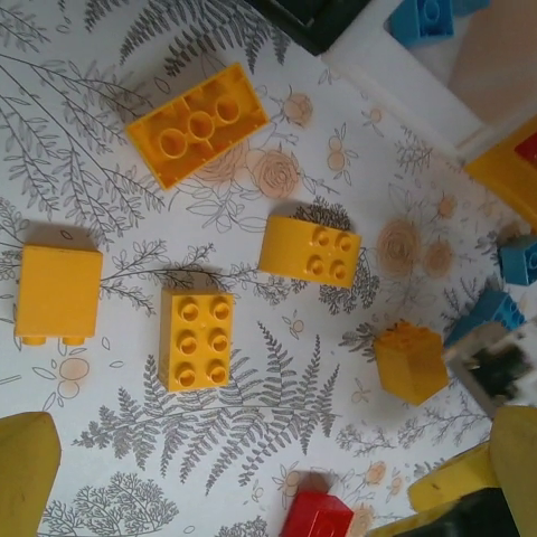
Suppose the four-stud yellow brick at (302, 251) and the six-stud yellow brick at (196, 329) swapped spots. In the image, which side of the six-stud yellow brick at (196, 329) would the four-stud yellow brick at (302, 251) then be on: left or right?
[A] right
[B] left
B
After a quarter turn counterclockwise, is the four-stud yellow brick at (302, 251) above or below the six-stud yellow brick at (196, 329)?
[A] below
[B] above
B
